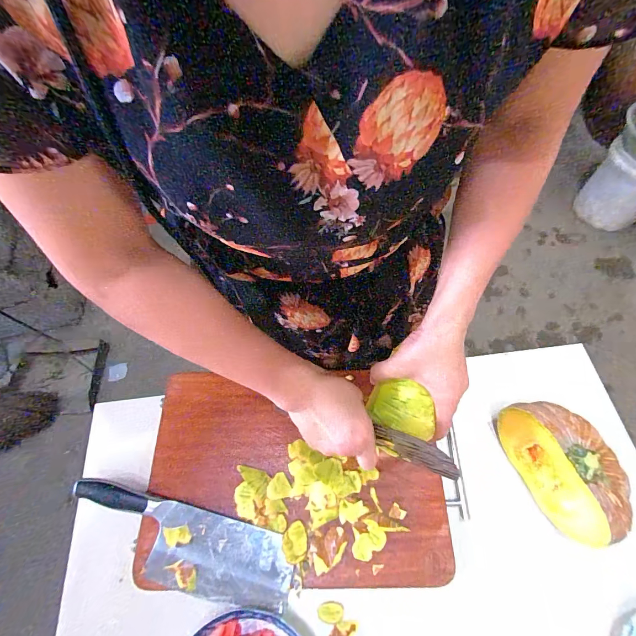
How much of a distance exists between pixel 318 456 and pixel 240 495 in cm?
11.3

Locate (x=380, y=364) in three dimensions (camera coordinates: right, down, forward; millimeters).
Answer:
(74, 54, 403)

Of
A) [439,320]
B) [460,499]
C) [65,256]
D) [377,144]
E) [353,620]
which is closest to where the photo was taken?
[377,144]

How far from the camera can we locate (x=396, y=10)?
132 mm

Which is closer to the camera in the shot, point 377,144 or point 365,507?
point 377,144

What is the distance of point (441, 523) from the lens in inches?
17.21

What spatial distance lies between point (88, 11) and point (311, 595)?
1.792 ft

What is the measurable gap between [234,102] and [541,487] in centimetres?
53.6

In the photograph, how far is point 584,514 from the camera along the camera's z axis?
1.273ft

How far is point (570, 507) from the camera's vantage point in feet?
1.33

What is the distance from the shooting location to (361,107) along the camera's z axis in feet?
0.52

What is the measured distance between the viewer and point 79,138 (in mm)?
182

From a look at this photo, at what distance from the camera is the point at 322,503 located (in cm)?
44.2

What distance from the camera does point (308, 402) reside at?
1.174 feet

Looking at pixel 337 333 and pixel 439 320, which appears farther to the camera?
pixel 337 333

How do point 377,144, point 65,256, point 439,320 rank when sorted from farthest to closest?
point 439,320, point 65,256, point 377,144

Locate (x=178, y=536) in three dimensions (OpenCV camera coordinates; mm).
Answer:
(-174, 272, 427)

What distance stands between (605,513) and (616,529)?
0.02 meters

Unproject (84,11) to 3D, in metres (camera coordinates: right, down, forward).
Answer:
(-0.091, -0.119, 0.133)

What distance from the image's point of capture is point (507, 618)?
0.43 meters

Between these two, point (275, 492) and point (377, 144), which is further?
point (275, 492)

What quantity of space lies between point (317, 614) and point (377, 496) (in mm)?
151

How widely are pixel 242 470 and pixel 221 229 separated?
0.36 metres
